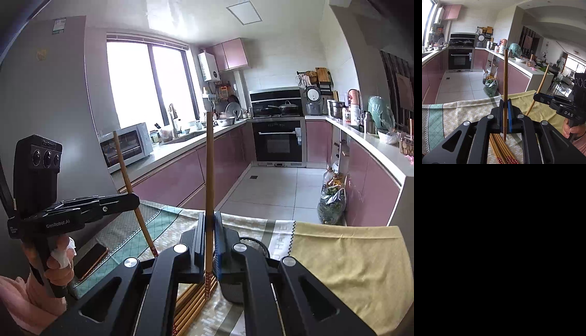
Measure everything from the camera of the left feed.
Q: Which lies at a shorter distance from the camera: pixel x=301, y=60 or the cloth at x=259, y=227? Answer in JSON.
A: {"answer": "cloth at x=259, y=227"}
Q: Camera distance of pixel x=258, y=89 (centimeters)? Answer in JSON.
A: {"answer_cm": 243.4}
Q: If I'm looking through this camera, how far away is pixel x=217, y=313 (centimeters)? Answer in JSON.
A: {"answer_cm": 20.5}
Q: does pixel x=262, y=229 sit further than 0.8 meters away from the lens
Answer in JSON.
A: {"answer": false}
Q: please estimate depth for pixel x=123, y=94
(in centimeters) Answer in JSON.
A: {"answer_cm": 132.5}
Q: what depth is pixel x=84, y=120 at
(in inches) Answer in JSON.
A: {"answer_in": 18.5}
